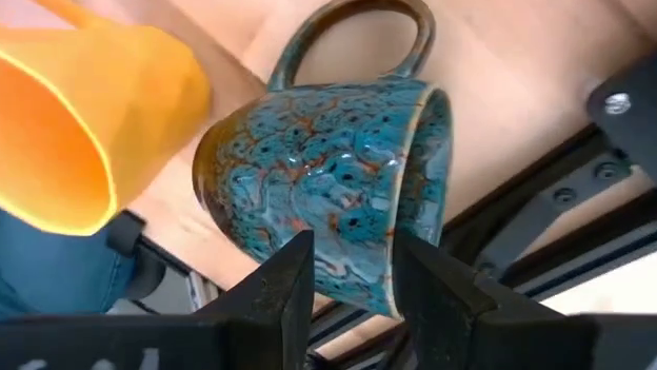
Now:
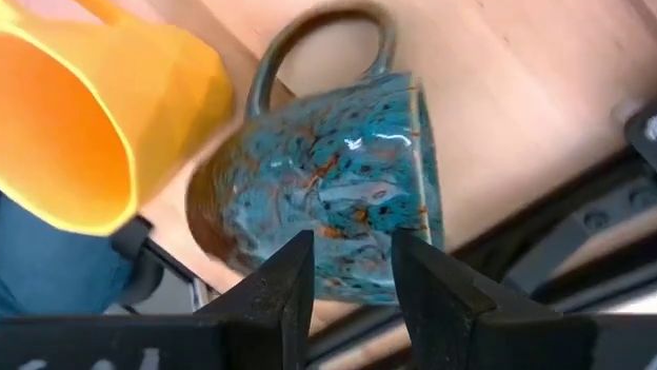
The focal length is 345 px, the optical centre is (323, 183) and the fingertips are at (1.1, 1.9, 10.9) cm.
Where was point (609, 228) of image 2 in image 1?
[576, 203]
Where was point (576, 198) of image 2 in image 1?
[545, 177]
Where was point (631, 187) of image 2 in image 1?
[595, 163]
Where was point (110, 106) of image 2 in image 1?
[79, 111]
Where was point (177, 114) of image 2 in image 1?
[152, 113]
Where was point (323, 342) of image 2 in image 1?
[318, 326]
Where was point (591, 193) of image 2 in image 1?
[558, 171]
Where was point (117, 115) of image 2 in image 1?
[87, 119]
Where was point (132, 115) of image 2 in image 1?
[105, 116]
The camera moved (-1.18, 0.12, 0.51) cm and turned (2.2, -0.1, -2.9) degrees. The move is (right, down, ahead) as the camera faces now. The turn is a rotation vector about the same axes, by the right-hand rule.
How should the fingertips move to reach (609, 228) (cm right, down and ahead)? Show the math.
In image 1: (576, 203)
Lens distortion: small
With the camera's turn undone = (576, 203) rotated by (-2.2, 0.1, 2.9) degrees = (576, 229)
Disparity in x = 576 - 609 = -33 px
Pixels from centre = 576 - 323 = 253 px
Depth = (focal length · move right - pixels from centre · move ahead) / disparity = (345 · (-1.18) - 253 · 0.51) / (-33) = (-407.1 - 129.03) / (-33) = -536.13 / (-33) = 16.2 cm
Right of the camera ≈ 13.6 cm
Down from the camera ≈ 2.2 cm
Offset = (right, down, depth) - fingertips = (13.6, 2.2, 16.2) - (1.1, 1.9, 10.9) = (12.5, 0.3, 5.3) cm
Between the fingers? no
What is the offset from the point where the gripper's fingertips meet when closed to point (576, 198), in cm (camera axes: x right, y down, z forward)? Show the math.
In image 1: (545, 177)
Lens distortion: small
With the camera's turn undone = (545, 177) rotated by (-2.2, 0.1, 2.9) degrees = (546, 202)
Disparity in x = 546 - 576 = -30 px
Pixels from centre = 546 - 323 = 223 px
Depth = (focal length · move right - pixels from centre · move ahead) / disparity = (345 · (-1.18) - 223 · 0.51) / (-30) = (-407.1 - 113.73) / (-30) = -520.83 / (-30) = 17.4 cm
Right of the camera ≈ 13.0 cm
Down from the camera ≈ 0.8 cm
Offset = (right, down, depth) - fingertips = (13.0, 0.8, 17.4) - (1.1, 1.9, 10.9) = (11.9, -1.1, 6.5) cm
Between the fingers? no
